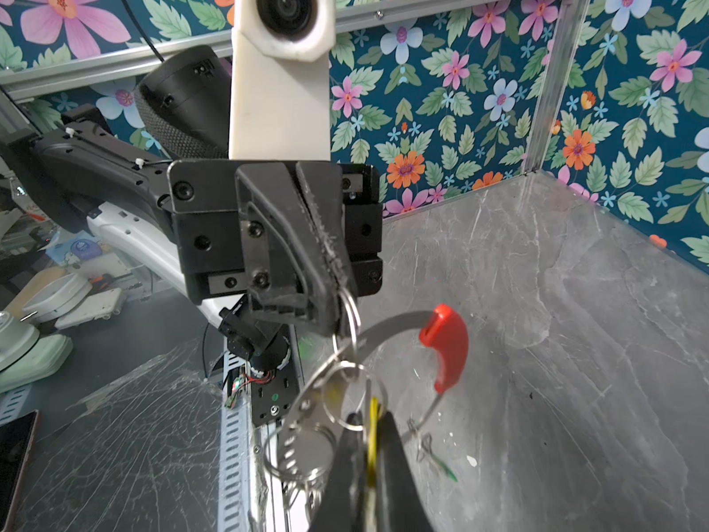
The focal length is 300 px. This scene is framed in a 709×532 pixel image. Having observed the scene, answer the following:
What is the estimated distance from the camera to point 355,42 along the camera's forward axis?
545 millimetres

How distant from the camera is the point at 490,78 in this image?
655 mm

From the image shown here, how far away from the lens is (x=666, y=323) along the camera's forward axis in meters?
0.449

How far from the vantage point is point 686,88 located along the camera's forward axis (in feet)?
1.535

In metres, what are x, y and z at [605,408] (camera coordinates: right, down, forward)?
(0.336, 0.178, 0.389)

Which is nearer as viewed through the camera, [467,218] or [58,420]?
[58,420]

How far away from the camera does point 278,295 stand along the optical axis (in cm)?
12.6

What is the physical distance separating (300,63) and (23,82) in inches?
22.98

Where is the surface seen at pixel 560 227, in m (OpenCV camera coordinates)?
(0.444, -0.078, 0.622)

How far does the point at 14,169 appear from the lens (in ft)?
1.018

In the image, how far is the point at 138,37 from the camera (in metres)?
0.461

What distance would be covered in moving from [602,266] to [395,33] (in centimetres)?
56.6

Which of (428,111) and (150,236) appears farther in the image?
(428,111)

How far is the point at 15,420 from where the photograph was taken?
0.503 meters

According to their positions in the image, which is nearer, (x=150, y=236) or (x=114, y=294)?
(x=150, y=236)

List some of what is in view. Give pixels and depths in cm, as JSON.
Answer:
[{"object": "worktop", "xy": [567, 322], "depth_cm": 47.7}, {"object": "brass-yellow key", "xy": [373, 412], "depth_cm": 8.3}]

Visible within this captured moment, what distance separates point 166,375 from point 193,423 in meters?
0.110

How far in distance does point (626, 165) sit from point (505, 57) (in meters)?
0.335
